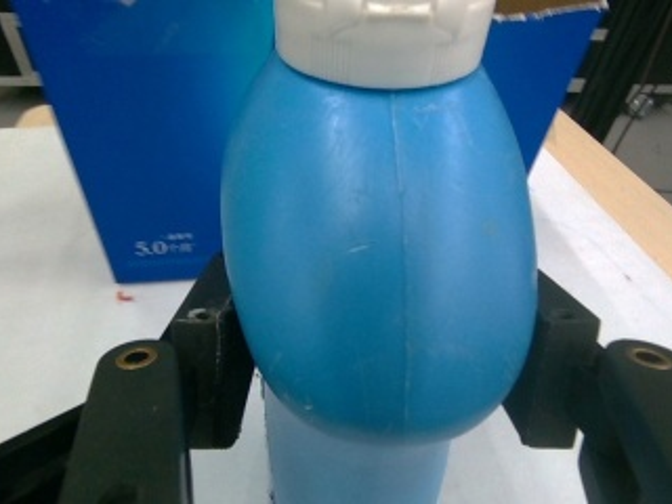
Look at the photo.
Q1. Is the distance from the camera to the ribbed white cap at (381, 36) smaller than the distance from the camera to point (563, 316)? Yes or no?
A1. yes

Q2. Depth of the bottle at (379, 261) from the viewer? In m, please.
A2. The depth is 0.056 m.

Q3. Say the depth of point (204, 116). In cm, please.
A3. The camera is 20.8 cm from point (204, 116).

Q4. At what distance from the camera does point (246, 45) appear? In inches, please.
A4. 7.4 in.

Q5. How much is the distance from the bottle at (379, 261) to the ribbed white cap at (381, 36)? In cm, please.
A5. It comes to 2.5 cm.

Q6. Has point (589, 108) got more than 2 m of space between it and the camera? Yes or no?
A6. no

